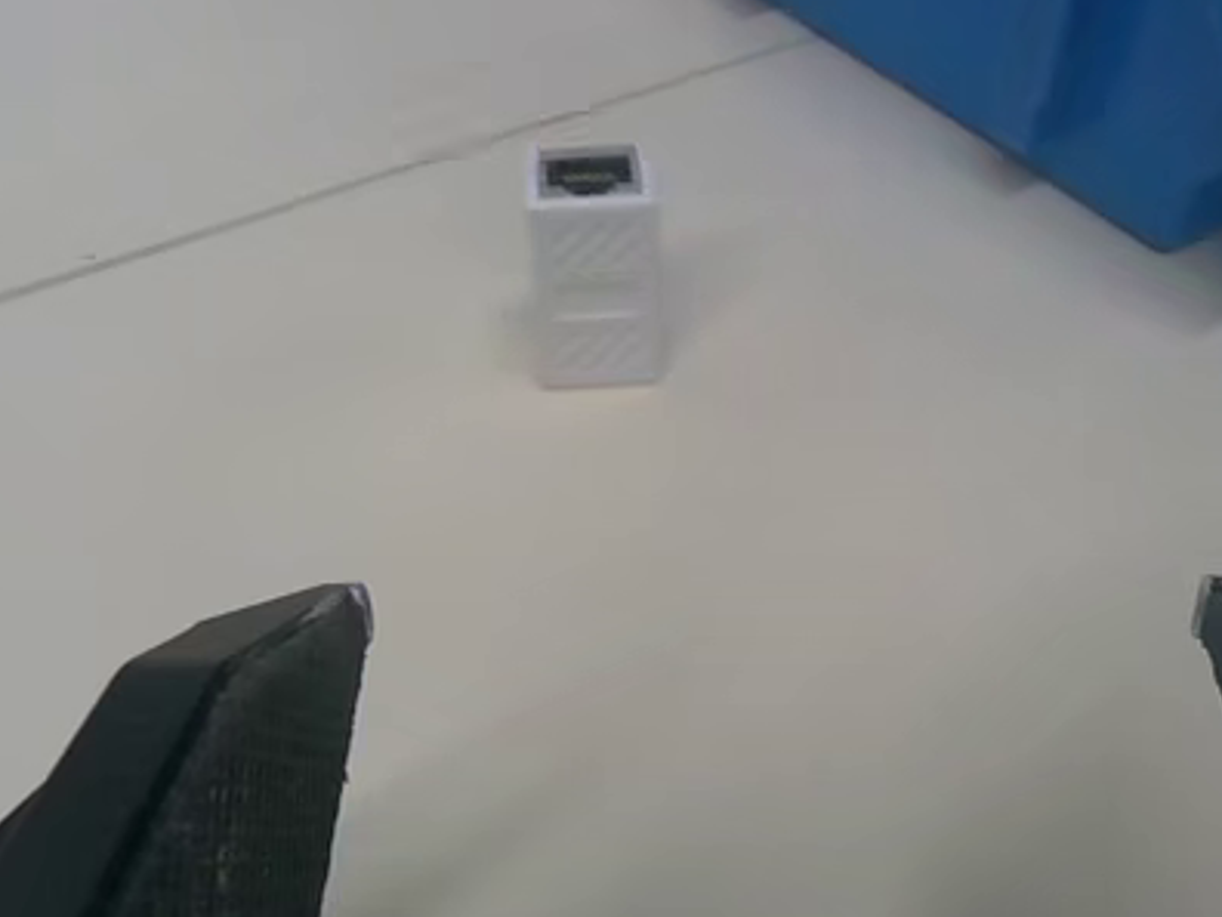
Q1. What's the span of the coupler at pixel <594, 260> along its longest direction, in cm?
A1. It's about 3.7 centimeters long.

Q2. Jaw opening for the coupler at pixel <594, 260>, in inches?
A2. Looks like 0.7 inches.

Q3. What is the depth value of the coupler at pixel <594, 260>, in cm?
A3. The depth is 17.5 centimeters.

